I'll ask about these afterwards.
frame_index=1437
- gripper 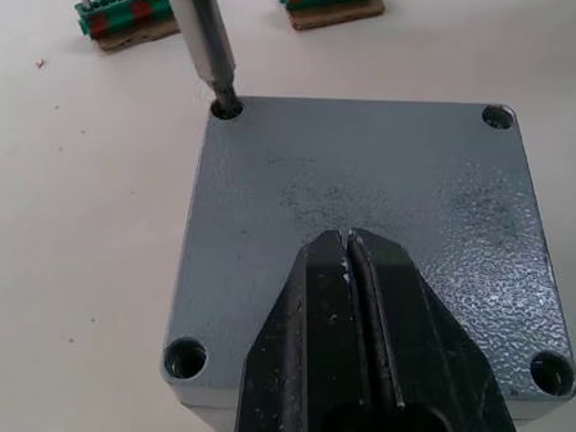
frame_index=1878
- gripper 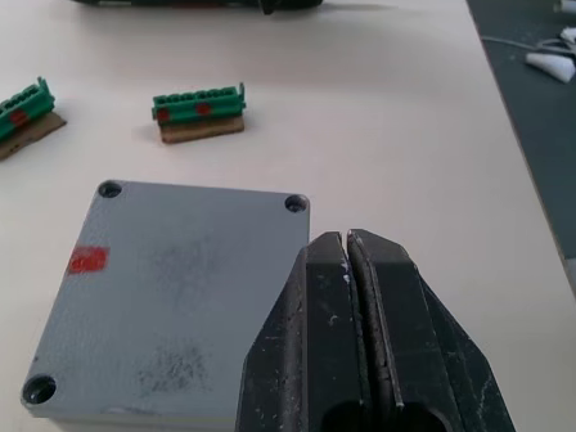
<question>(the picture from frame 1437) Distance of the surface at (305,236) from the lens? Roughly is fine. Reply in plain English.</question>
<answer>The distance from the camera to the surface at (305,236) is 0.10 metres.</answer>
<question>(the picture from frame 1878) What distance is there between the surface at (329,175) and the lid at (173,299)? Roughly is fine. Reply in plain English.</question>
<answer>The distance of the surface at (329,175) from the lid at (173,299) is about 0.12 metres.</answer>
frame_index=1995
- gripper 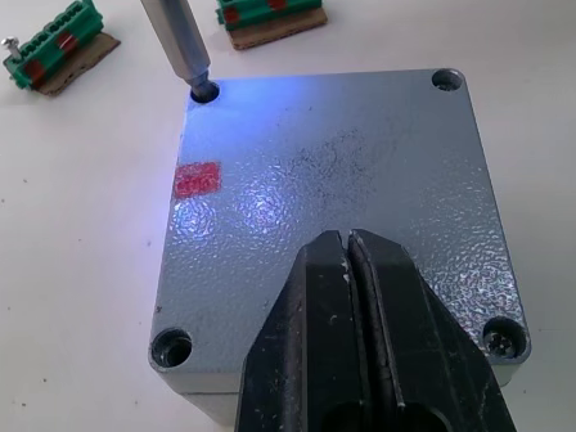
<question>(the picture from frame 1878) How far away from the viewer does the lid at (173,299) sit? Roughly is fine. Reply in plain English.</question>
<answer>The depth of the lid at (173,299) is 0.14 metres.</answer>
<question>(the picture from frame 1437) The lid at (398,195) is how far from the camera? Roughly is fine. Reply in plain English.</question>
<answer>The distance from the camera to the lid at (398,195) is 0.11 metres.</answer>
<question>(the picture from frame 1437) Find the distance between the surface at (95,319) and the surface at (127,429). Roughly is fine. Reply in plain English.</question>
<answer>The surface at (95,319) and the surface at (127,429) are 0.03 metres apart.</answer>
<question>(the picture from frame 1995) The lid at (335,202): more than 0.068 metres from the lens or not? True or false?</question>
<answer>true</answer>
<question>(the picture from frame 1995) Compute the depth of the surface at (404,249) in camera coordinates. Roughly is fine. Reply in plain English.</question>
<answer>The surface at (404,249) has a depth from the camera of 0.09 metres.</answer>
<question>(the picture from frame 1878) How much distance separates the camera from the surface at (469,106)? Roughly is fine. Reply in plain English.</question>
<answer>The depth at the surface at (469,106) is 0.27 metres.</answer>
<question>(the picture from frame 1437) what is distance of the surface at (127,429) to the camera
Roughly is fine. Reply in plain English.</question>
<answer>The z-distance from the camera to the surface at (127,429) is 0.13 metres.</answer>
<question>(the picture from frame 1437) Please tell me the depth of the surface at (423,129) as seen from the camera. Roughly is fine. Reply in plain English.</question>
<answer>The depth of the surface at (423,129) is 0.12 metres.</answer>
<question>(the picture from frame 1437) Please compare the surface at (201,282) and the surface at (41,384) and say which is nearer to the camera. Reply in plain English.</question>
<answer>Between the surface at (201,282) and the surface at (41,384), the one that comes first in depth is the surface at (201,282).</answer>
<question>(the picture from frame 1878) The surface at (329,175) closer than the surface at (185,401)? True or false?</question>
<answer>false</answer>
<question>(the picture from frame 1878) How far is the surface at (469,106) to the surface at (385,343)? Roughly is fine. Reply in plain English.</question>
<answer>Straight-line distance, the surface at (469,106) to the surface at (385,343): 0.24 metres.</answer>
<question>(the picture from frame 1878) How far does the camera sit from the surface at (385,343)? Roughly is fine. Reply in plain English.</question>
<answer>The estimated depth of the surface at (385,343) from the camera is 0.06 metres.</answer>
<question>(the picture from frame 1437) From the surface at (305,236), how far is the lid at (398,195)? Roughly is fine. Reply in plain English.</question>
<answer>The direct distance between the surface at (305,236) and the lid at (398,195) works out to 0.02 metres.</answer>
